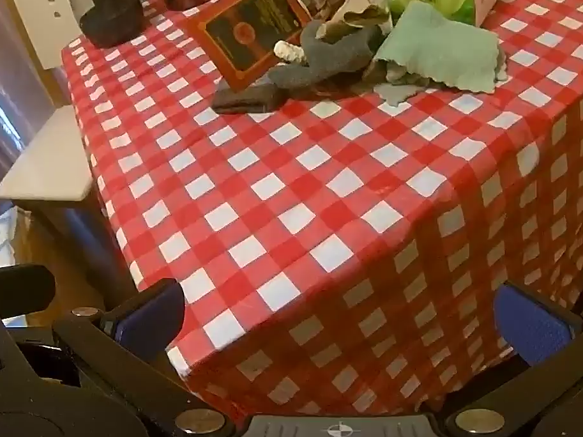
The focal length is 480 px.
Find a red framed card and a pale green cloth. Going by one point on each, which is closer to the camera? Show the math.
Red framed card: pixel (253, 25), depth ≈ 57.0 cm
Pale green cloth: pixel (442, 47), depth ≈ 50.6 cm
Depths: 50.6 < 57.0
Answer: pale green cloth
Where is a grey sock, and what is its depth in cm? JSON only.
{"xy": [333, 60], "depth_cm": 51.8}
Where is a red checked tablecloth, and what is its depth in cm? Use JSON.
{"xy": [372, 188], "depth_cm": 43.6}
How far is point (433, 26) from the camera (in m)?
0.521
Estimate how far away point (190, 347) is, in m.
0.352
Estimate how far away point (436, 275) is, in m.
0.460
